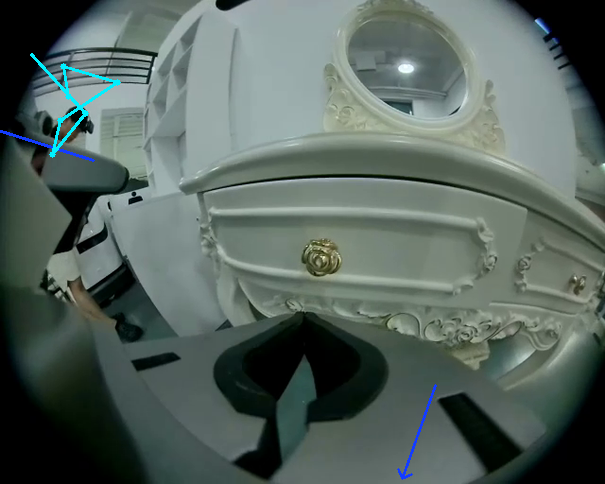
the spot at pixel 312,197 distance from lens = 12.4cm
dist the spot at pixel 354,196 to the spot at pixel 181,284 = 72.5cm
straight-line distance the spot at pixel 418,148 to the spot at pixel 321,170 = 7.4cm
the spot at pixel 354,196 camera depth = 10.8cm
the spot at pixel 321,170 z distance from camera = 10.4cm
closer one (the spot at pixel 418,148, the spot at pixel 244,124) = the spot at pixel 418,148
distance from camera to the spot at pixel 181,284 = 49.7cm
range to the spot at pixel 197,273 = 56.4cm
